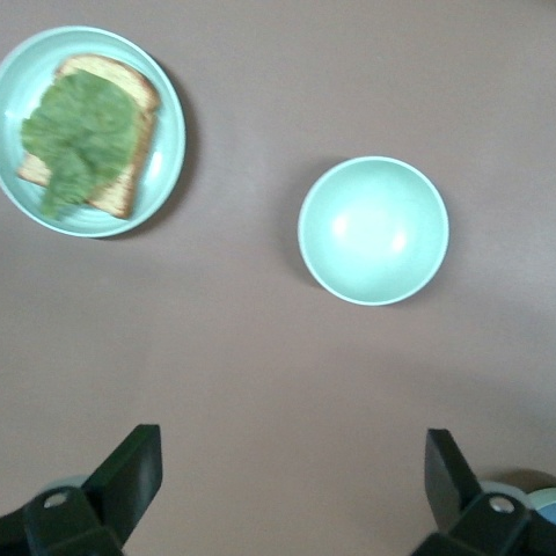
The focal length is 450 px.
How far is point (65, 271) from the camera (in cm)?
47.9
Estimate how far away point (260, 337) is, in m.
0.48
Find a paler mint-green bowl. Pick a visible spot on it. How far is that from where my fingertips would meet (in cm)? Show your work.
Where the fingertips would meet: at (294, 452), depth ≈ 16.4 cm
Paler mint-green bowl: at (373, 228), depth ≈ 45.1 cm
Ahead = object depth - fingertip depth = 45.1 - 16.4 = 28.7 cm
Right of the fingertips ≈ 6.2 cm
Down from the fingertips ≈ -11.7 cm
Straight-line distance = √(ahead² + right² + down²) = √(28.7² + 6.2² + (-11.7)²) = 31.6 cm
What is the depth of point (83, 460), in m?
0.50
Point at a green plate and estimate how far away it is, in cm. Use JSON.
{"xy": [0, 81], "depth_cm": 43.5}
